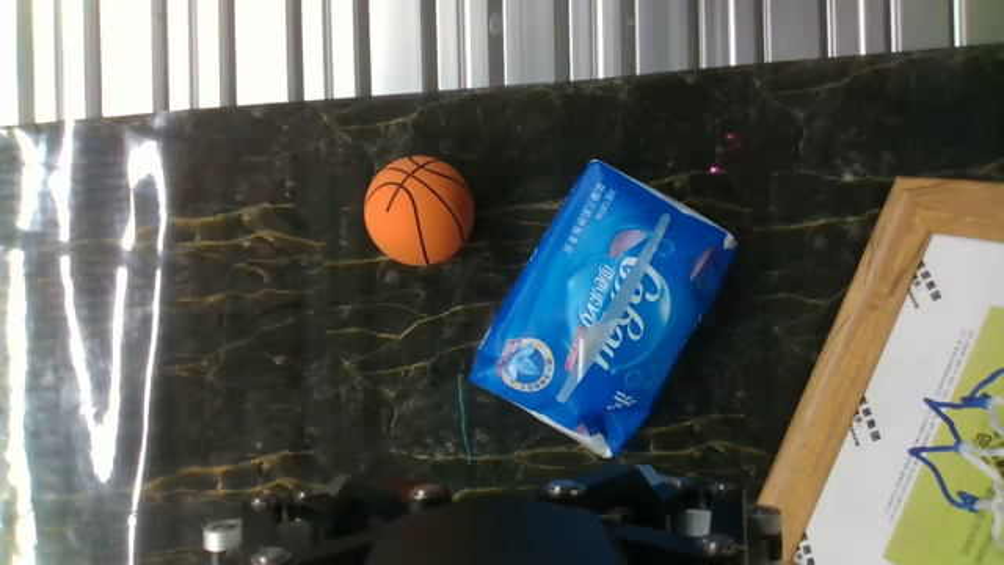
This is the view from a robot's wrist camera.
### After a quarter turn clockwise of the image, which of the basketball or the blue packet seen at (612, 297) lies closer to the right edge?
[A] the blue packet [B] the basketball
B

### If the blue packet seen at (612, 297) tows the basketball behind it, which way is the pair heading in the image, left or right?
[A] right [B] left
A

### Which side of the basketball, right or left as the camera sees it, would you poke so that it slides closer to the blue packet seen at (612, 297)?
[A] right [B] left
B

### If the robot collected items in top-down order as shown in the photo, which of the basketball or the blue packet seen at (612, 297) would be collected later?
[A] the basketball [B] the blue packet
B

